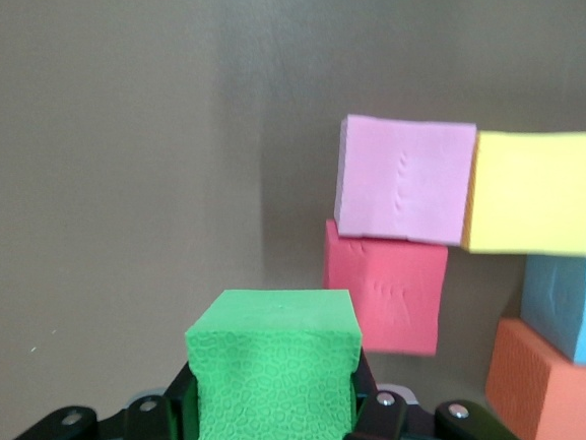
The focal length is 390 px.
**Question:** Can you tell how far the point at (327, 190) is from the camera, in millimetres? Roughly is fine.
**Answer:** ~255 mm

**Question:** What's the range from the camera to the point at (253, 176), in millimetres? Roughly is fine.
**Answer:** ~256 mm

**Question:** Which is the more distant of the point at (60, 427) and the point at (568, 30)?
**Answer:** the point at (568, 30)

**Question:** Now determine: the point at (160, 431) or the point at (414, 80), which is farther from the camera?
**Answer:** the point at (414, 80)

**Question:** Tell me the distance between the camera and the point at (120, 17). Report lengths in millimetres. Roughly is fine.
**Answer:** ~242 mm

